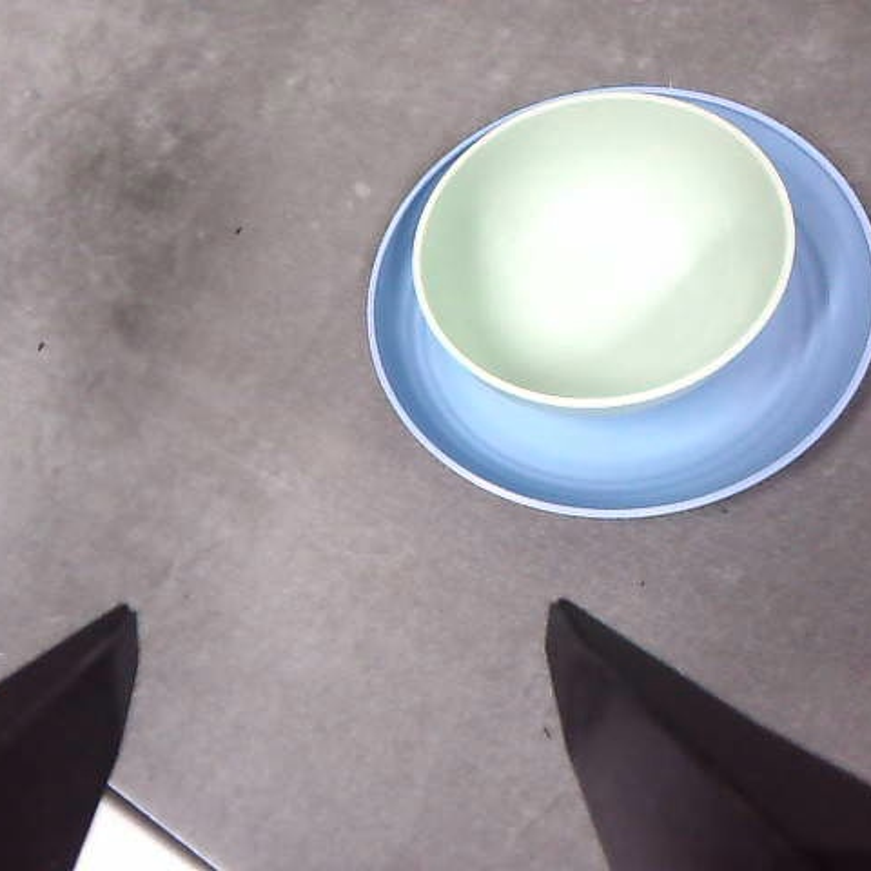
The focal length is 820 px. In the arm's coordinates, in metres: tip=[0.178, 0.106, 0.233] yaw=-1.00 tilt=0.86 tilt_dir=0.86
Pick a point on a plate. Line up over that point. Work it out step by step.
Plate: at (617, 463)
Spot straight below the gripper: (516, 749)
Error right in the image ≈ 0.050 m
Error up in the image ≈ 0.107 m
Image right, in the arm's axes = (cos(yaw), sin(yaw)) = (cos(-1.00), sin(-1.00)) = (0.540, -0.841)
Image up, in the arm's axes = (-sin(yaw), cos(yaw)) = (0.841, 0.540)
Move = error right × image right + error up × image up = 0.050 × (0.540, -0.841) + 0.107 × (0.841, 0.540) = (0.117, 0.016) m
New position = tip + move = (0.178, 0.106) + (0.117, 0.016) = (0.295, 0.122) m
Distance to move = √(0.117² + 0.016²) = 0.118 m
Lined up before the move (within 0.02 m)? 0.118 ≥ 0.02, so no
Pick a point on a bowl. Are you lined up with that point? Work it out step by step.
Bowl: at (603, 245)
Spot straight below the gripper: (516, 749)
Error right in the image ≈ 0.057 m
Error up in the image ≈ 0.215 m
Image right, in the arm's axes = (cos(yaw), sin(yaw)) = (cos(-1.00), sin(-1.00)) = (0.540, -0.841)
Image up, in the arm's axes = (-sin(yaw), cos(yaw)) = (0.841, 0.540)
Move = error right × image right + error up × image up = 0.057 × (0.540, -0.841) + 0.215 × (0.841, 0.540) = (0.212, 0.068) m
New position = tip + move = (0.178, 0.106) + (0.212, 0.068) = (0.390, 0.174) m
Distance to move = √(0.212² + 0.068²) = 0.223 m
Lined up (within 0.02 m)? 0.223 ≥ 0.02, so no
